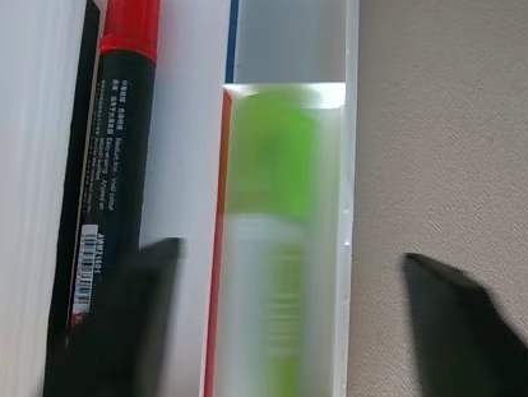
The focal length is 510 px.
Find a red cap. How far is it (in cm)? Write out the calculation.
Location: (133, 9)
Endpoints: (107, 6), (159, 14)
Size in the image = sqrt((159 - 107)**2 + (14 - 6)**2) = 53 px
Actual size ~ 1.6 cm
Depth = focal length * actual size / size in the image = 510 * 1.6 / 53 = 15.4 cm
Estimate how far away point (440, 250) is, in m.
0.150
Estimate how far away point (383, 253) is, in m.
0.152
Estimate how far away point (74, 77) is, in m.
0.160
